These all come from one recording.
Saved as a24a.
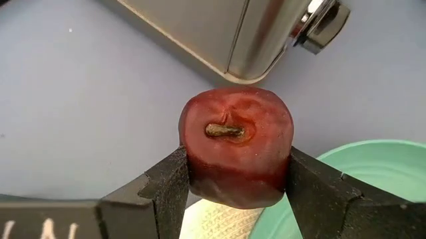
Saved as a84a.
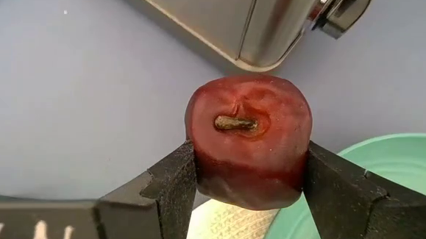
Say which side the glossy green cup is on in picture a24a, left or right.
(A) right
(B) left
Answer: A
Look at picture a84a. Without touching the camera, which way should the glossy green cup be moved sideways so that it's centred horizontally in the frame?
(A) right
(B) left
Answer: B
